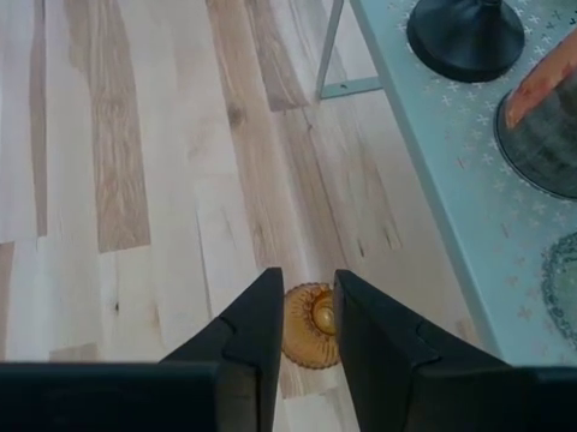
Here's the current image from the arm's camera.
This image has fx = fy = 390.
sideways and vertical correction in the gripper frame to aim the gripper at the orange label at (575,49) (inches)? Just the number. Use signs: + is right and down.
(+4.6, -2.6)
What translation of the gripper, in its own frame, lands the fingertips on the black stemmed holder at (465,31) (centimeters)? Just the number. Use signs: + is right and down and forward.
(+9.7, -7.7, +14.4)
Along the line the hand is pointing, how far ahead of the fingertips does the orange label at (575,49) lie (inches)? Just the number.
3.2
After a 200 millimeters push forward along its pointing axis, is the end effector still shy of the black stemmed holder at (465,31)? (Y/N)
N
